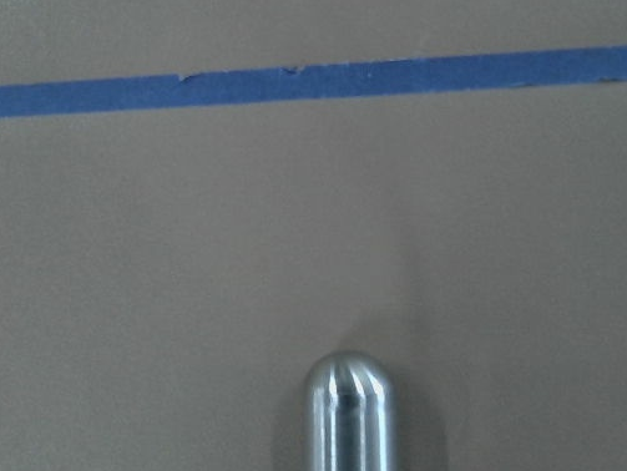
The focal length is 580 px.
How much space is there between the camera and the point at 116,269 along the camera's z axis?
172mm

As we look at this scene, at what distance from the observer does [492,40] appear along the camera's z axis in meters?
0.165

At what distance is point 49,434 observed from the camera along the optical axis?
172 millimetres

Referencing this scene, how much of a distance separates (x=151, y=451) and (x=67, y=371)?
34mm

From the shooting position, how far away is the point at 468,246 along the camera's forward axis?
0.164 m

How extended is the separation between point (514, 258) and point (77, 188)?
0.423 feet

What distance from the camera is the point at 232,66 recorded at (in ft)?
0.561

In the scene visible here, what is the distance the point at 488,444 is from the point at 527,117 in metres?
0.092

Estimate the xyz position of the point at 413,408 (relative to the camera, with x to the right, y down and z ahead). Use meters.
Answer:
(0.028, 0.049, 0.164)

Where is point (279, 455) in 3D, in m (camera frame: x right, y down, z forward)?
(-0.010, 0.063, 0.166)

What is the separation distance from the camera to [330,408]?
159 millimetres

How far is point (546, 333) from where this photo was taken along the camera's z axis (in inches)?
6.35

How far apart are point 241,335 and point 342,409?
3.6cm

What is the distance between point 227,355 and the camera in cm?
16.9

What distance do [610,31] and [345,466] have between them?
140mm

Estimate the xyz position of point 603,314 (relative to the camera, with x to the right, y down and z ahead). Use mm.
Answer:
(80, 22, 160)

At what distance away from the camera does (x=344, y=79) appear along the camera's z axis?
0.168m

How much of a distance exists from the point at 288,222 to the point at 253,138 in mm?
27
